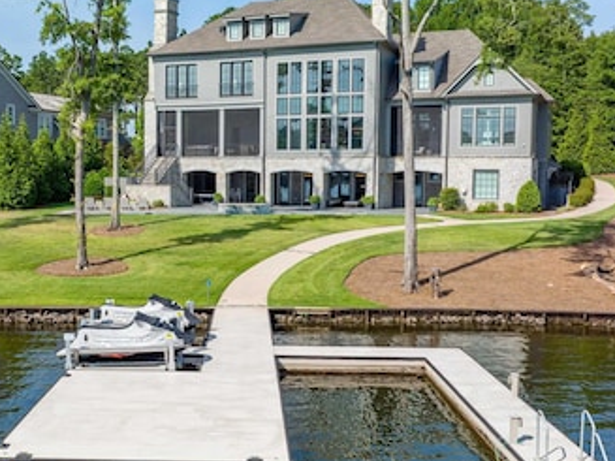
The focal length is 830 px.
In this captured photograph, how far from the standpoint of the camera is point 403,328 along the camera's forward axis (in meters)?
28.3

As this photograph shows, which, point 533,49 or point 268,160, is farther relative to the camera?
point 533,49

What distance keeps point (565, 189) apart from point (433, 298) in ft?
117

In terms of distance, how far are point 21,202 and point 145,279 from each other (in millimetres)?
20786

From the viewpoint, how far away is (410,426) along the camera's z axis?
17809 mm

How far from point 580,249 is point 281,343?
18249 mm

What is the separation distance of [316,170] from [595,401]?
117ft

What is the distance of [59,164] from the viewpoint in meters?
54.4

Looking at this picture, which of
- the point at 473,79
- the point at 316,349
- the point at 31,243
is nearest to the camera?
the point at 316,349

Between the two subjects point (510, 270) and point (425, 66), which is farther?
point (425, 66)

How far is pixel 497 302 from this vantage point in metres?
30.2

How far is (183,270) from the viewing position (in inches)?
1294

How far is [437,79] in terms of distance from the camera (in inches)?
2099

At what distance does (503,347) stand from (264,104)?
1278 inches

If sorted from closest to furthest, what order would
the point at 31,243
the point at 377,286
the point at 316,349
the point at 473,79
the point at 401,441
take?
the point at 401,441
the point at 316,349
the point at 377,286
the point at 31,243
the point at 473,79

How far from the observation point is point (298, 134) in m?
54.6

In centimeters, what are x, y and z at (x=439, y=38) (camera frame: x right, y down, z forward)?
(860, -1271, 5681)

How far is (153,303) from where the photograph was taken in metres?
22.5

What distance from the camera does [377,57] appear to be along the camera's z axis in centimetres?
5244

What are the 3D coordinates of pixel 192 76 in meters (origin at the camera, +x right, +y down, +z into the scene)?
(-7.76, -10.43, 55.92)

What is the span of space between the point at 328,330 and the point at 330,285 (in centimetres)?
373

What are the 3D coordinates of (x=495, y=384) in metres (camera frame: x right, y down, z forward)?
(4.34, 3.60, 20.05)

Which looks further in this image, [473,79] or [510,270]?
[473,79]
